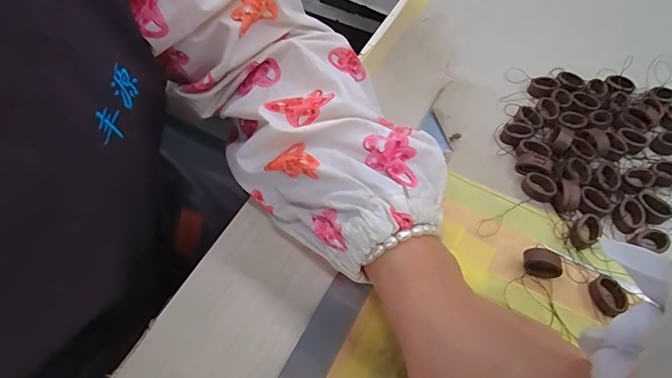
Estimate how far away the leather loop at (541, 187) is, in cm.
25.9
